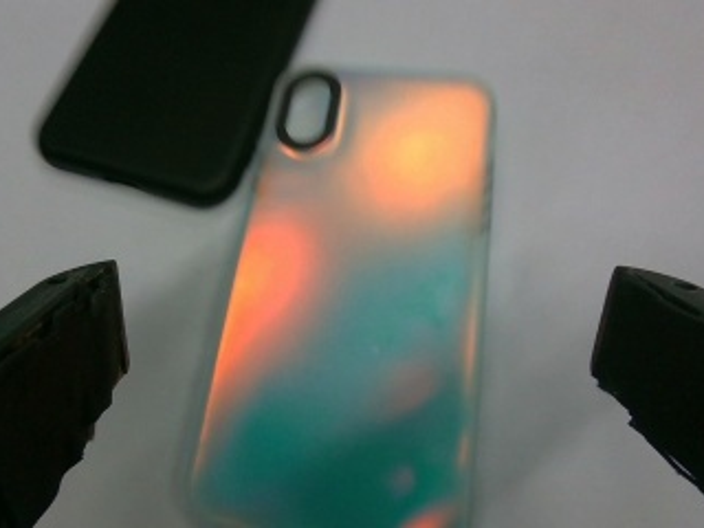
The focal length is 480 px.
> If I'm looking through this camera, how far away is the black case located at column 168, row 89? I need it in cm. Say it as you would aloud.
Sixteen centimetres.
> how much deeper in the frame is point column 51, row 34 than point column 427, row 247
I need it in cm. Say it as you would aloud.
Three centimetres.
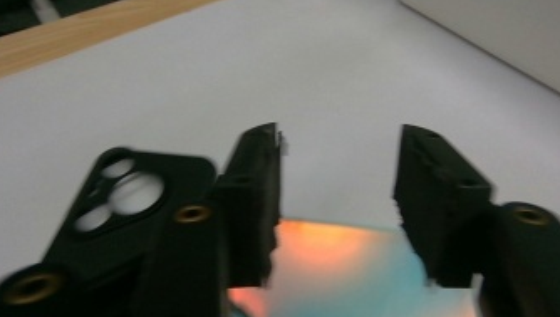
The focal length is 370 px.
> If I'm looking through this camera, how far away is the black case located at column 129, row 197? I need it in cm. Say it as you would aloud.
Twenty-two centimetres.
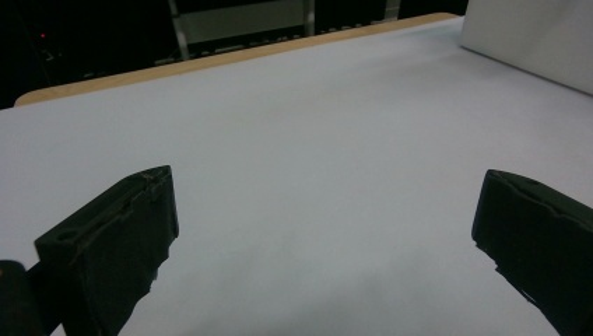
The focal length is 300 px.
> If I'm looking through this camera, how far away is point column 274, row 312? I need it in cm. Say it as you would aloud.
Sixteen centimetres.
